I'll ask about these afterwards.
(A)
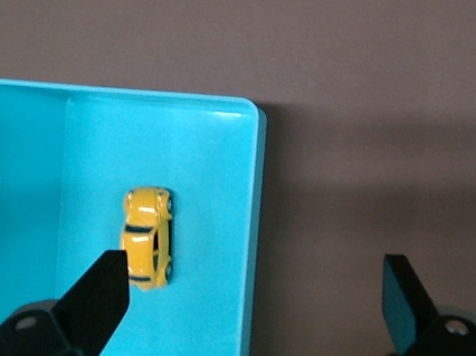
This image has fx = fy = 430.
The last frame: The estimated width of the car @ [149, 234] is 0.05 m.
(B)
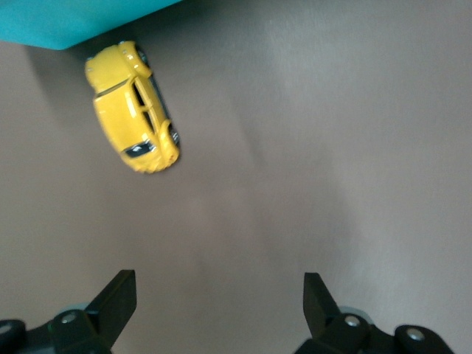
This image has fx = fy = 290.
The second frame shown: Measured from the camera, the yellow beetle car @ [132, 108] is 0.22 m away.
